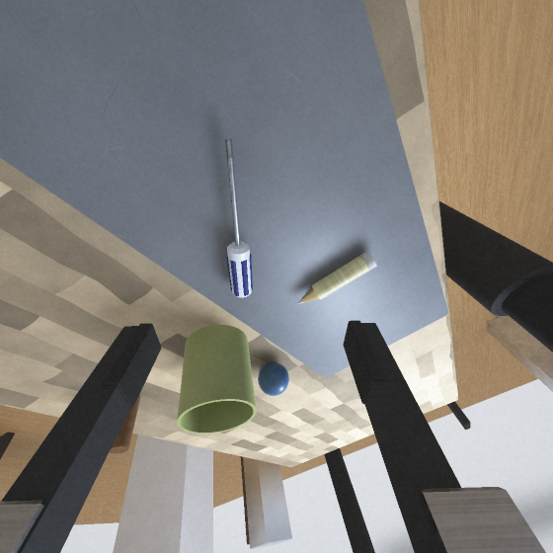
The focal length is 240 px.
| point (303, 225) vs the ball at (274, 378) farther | the ball at (274, 378) |
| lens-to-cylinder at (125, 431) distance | 11.0 inches |
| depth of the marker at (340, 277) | 9.2 inches |
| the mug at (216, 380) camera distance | 8.4 inches |
